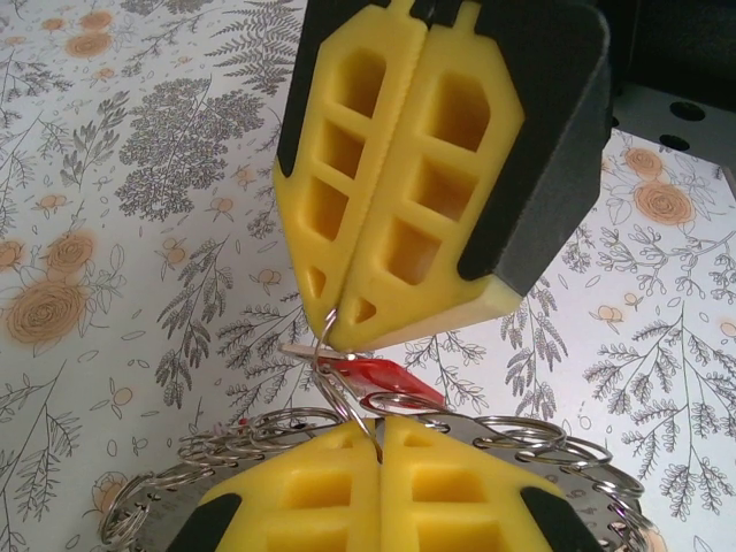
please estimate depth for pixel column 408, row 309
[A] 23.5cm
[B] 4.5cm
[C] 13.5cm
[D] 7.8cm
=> [D] 7.8cm
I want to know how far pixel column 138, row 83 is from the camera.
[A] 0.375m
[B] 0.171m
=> [A] 0.375m
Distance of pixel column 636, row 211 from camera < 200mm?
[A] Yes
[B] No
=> [B] No
